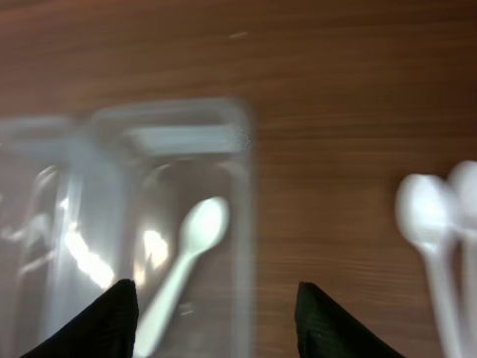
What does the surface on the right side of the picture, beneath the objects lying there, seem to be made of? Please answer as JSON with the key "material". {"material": "wood"}
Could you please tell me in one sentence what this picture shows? A blurry view past two black gripper fingers shows a grey divided tray with a white spoon in it, and more white spoons lying on a dark brown wooden surface to the right.
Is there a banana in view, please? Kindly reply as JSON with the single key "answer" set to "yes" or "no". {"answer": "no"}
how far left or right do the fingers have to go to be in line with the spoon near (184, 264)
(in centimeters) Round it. left: 3 cm
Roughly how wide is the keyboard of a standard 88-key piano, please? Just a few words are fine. About 1.2 metres
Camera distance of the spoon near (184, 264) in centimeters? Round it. 30 cm
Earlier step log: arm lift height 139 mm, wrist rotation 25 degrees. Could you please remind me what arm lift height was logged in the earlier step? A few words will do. 139 mm
